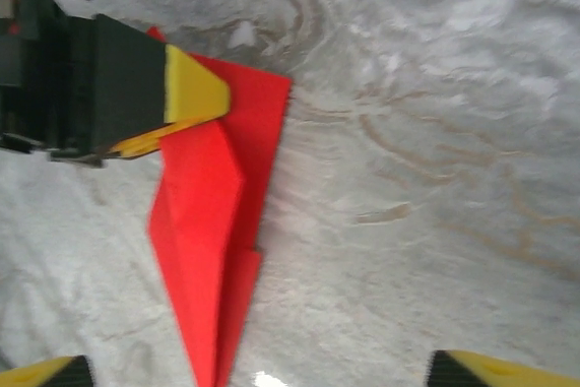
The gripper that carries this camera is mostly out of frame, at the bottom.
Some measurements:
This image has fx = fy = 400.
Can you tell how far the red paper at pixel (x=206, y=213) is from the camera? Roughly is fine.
It's roughly 0.20 m from the lens.

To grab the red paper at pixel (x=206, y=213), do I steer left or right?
That's left.

